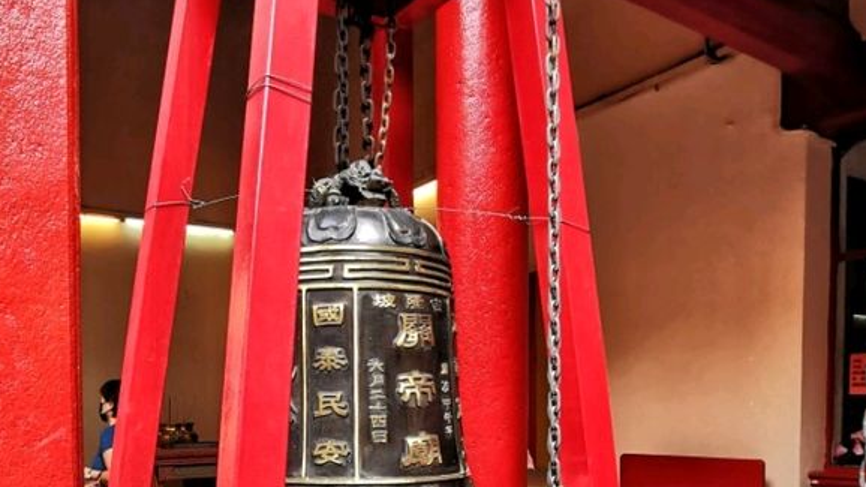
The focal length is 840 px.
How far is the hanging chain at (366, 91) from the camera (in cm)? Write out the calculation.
Edge pixels: (366, 20), (367, 163)
Physical size ≈ 36.2 cm
Size in pixels = √((367 - 366)² + (163 - 20)²) = 143 px
Depth = focal length × physical size / size in pixels = 840 × 36.2 / 143 = 212.6 cm
